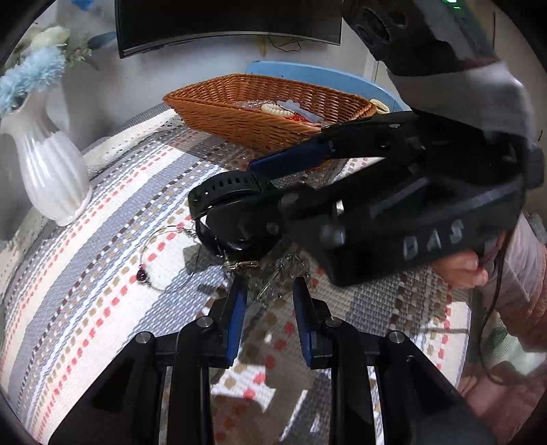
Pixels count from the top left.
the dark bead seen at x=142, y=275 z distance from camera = 13.5cm
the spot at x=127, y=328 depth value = 11.4cm
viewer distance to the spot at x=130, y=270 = 14.4cm
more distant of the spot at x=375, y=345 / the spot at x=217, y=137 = The spot at x=217, y=137
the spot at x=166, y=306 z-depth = 12.9cm
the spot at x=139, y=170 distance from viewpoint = 22.9cm
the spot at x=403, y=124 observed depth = 9.0cm
